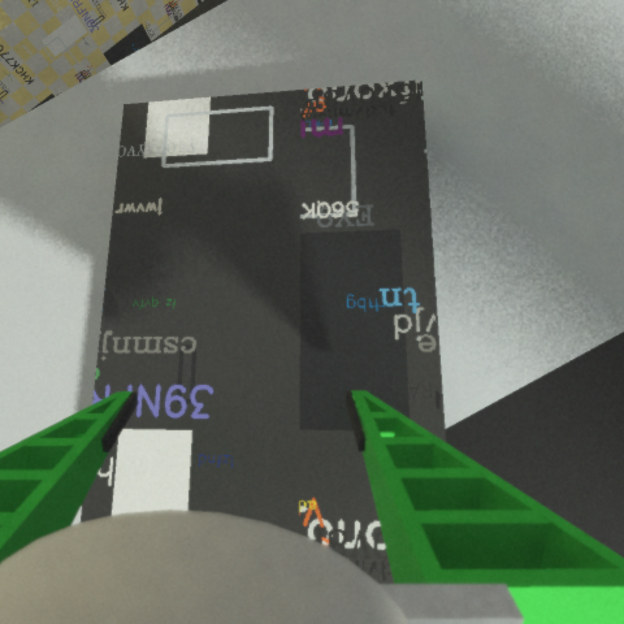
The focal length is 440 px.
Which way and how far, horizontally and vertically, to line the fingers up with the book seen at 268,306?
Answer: 0.007 meters right, 0.019 meters up
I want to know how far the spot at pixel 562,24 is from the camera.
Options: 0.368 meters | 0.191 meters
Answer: 0.191 meters
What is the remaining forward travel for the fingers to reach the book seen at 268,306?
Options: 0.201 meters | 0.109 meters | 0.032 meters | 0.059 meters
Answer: 0.032 meters
